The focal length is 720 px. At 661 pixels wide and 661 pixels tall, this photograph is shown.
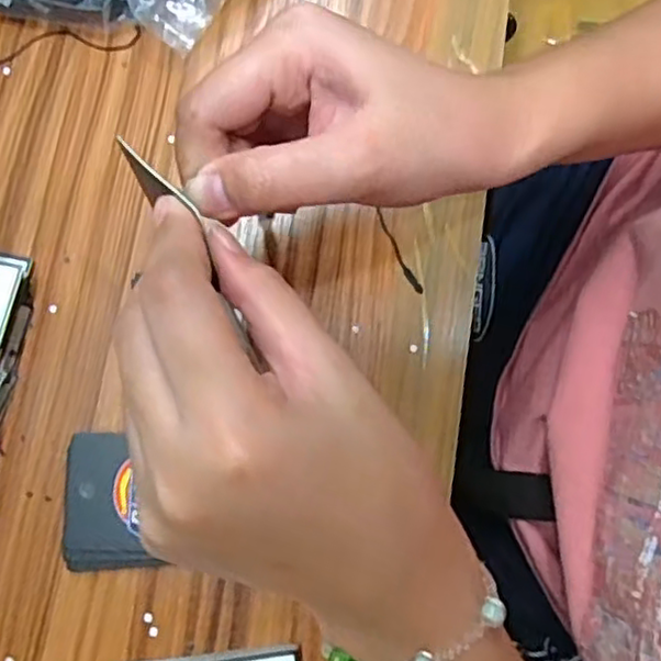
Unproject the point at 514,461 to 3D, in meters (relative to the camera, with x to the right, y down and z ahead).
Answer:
(0.100, 0.069, 0.405)

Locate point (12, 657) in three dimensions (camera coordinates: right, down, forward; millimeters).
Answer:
(-135, 136, 321)

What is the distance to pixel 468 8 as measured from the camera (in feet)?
1.181

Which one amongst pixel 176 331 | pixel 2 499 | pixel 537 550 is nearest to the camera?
pixel 176 331

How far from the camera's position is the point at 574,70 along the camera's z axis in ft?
0.816

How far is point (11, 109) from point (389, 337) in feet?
0.716

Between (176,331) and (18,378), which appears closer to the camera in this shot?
(176,331)

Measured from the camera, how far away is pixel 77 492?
31.8 cm

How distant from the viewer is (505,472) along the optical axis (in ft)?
1.338

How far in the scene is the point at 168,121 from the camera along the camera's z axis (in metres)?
0.349

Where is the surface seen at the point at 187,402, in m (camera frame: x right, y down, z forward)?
(-0.033, 0.016, 0.169)

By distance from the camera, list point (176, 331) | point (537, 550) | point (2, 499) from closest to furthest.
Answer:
point (176, 331)
point (2, 499)
point (537, 550)

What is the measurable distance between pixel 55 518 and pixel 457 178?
23.3 cm

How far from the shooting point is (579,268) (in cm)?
40.2

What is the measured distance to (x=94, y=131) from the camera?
1.138 feet

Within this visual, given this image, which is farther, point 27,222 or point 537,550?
point 537,550

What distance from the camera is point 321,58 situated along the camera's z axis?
201 mm

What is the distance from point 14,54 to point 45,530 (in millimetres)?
232

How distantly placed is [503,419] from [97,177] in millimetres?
257

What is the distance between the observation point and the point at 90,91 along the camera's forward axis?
350 millimetres

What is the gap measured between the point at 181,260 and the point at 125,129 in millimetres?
204

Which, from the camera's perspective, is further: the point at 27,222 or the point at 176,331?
the point at 27,222

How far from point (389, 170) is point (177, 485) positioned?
4.06 inches
